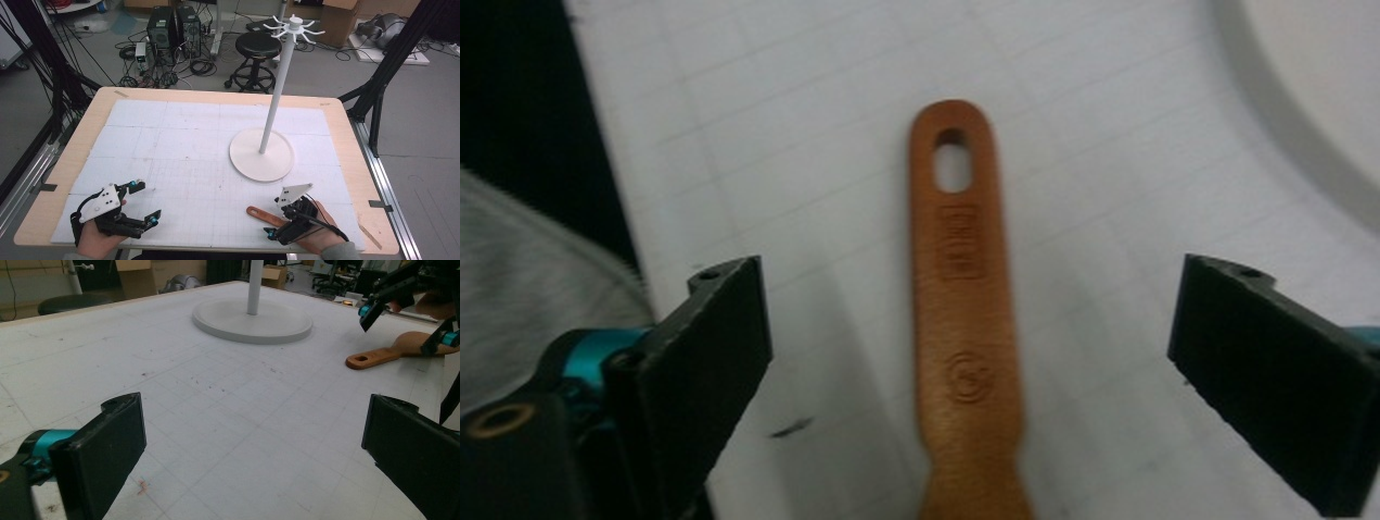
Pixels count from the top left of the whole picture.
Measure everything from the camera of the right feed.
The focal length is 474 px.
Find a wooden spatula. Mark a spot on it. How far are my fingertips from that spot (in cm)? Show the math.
Where the fingertips would meet: pixel (956, 287), depth ≈ 11.2 cm
Wooden spatula: pixel (962, 315), depth ≈ 11.9 cm
Ahead = object depth - fingertip depth = 11.9 - 11.2 = 0.7 cm
Right of the fingertips ≈ 0.2 cm
Down from the fingertips ≈ 0.8 cm
Straight-line distance = sqrt(ahead^2 + right^2 + down^2) = sqrt(0.7^2 + 0.2^2 + 0.8^2) = 1.1 cm
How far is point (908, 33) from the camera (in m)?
0.151
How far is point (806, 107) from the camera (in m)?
0.143
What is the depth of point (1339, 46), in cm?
12.8
